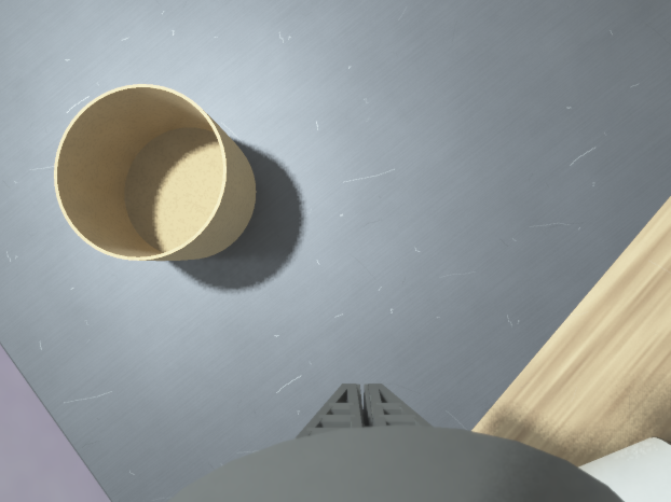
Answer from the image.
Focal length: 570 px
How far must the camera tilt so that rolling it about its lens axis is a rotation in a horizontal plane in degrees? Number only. 4
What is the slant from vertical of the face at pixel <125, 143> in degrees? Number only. 2
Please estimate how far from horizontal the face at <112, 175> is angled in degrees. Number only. 88
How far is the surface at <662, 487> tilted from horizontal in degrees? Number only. 59
